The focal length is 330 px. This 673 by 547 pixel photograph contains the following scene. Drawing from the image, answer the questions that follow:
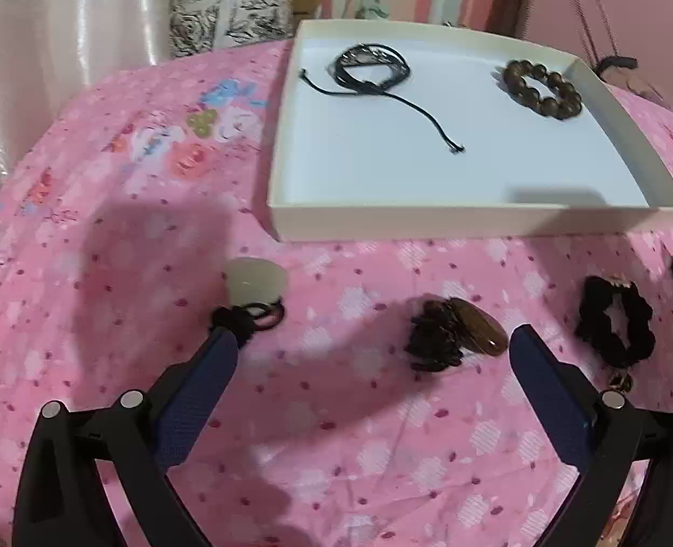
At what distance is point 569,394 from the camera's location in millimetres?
65

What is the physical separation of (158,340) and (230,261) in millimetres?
57

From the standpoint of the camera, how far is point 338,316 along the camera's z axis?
0.537 ft

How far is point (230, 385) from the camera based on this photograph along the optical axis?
0.480ft

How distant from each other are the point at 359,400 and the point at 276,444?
0.142ft

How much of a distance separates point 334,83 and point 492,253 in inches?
7.53

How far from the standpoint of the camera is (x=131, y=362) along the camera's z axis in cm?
14.4

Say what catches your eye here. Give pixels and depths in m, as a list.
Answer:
- white tray (469, 216): 0.162 m
- pale pendant (256, 279): 0.165 m
- bed (101, 228): 0.159 m

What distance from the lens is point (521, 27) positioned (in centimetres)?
61.4

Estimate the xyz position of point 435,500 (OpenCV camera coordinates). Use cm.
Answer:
(4.0, 10.4, 12.0)

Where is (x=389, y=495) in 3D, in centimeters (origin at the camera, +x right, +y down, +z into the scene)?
(2.0, 9.9, 12.3)

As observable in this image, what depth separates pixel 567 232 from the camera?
17.9 centimetres

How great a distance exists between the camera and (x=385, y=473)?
5.03 inches

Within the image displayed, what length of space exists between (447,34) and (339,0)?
68.6cm

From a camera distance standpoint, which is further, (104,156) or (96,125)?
(96,125)

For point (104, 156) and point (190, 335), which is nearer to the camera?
point (190, 335)

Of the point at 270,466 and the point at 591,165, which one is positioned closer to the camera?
the point at 270,466

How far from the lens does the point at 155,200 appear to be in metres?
0.185
